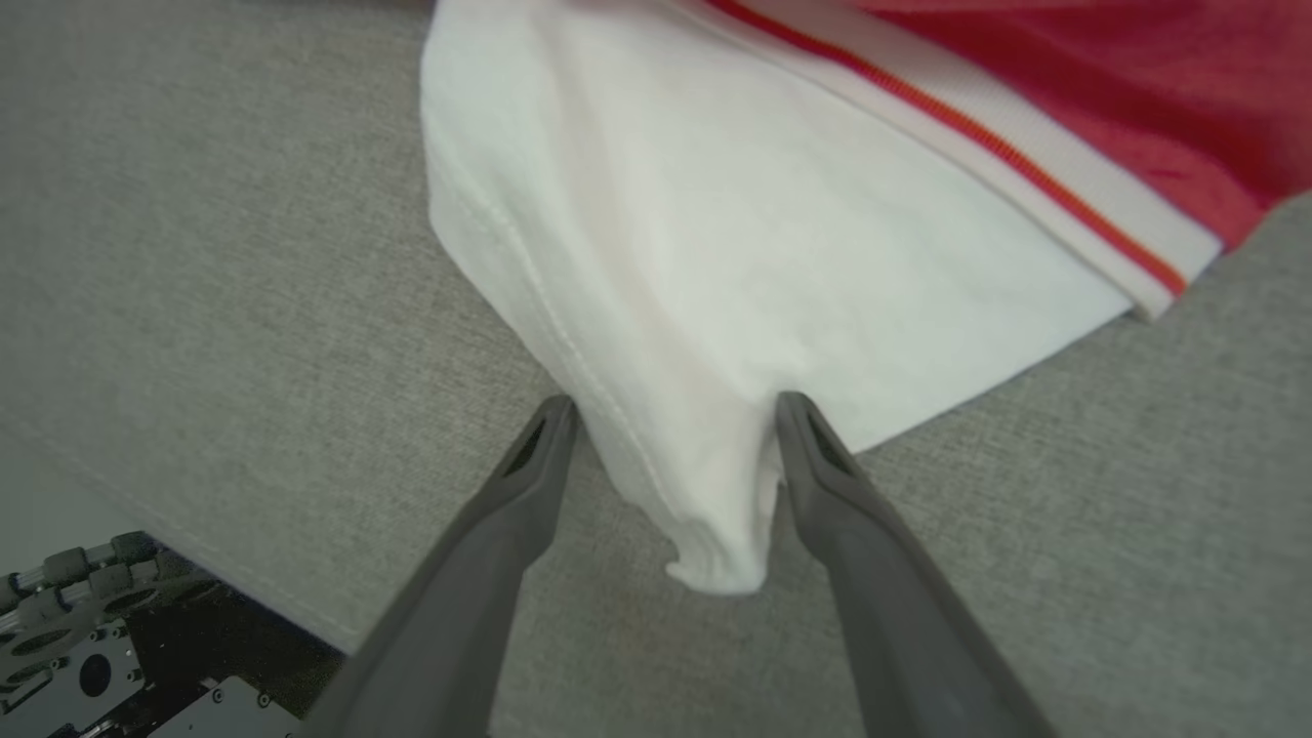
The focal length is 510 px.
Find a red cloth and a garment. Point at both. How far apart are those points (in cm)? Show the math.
Red cloth: pixel (1173, 78), depth ≈ 7.3 cm
Garment: pixel (731, 227), depth ≈ 9.8 cm
Gap in the image plane ≈ 6.7 cm
Depth gap = 9.8 - 7.3 = 2.5 cm
Distance = √(gap in the image plane² + depth gap²) = √(6.7² + 2.5²) = 7.2 cm
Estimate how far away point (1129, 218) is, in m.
0.084
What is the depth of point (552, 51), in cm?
9.8
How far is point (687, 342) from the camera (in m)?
0.097
